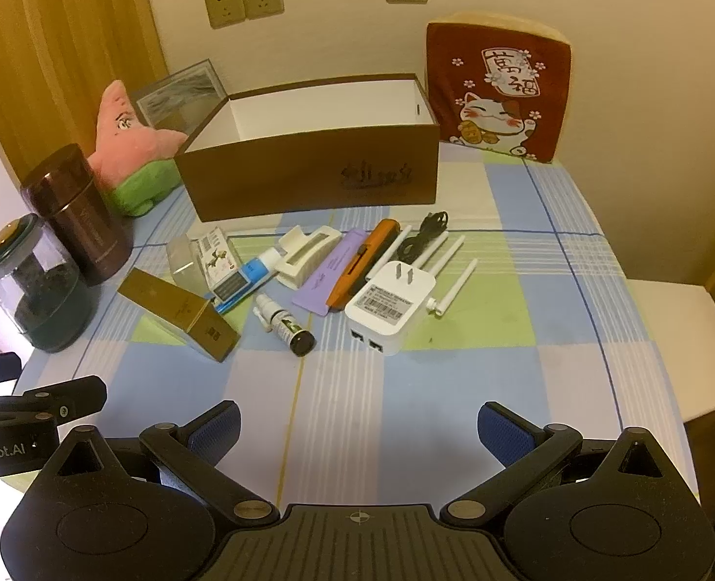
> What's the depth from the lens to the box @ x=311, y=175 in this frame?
0.443 m
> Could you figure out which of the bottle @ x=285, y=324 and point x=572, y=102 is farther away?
Point x=572, y=102
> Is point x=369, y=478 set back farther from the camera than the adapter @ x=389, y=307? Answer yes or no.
No
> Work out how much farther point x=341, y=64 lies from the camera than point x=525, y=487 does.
0.625 m
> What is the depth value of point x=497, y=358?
0.321 m
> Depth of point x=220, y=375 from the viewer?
0.331 m
